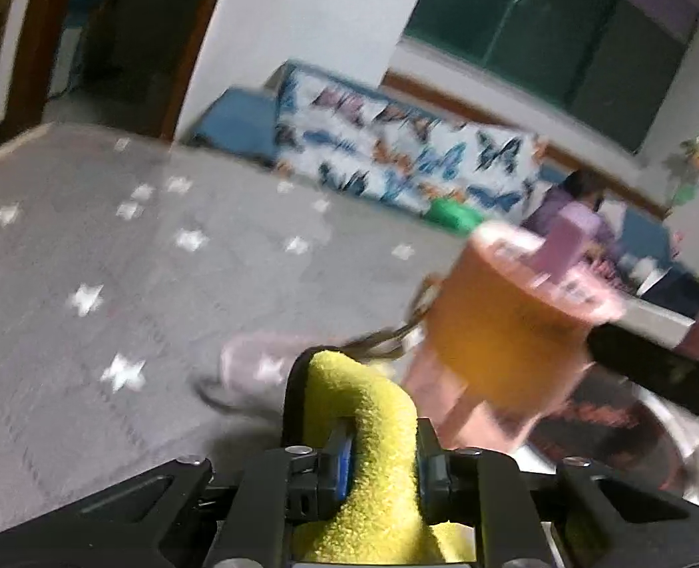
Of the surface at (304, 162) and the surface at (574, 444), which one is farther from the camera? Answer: The surface at (304, 162)
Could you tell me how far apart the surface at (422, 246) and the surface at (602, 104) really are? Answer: 3.07 m
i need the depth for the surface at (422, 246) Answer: 0.61 m
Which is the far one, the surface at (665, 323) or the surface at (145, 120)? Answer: The surface at (145, 120)
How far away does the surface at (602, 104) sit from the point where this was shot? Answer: 2.93 m
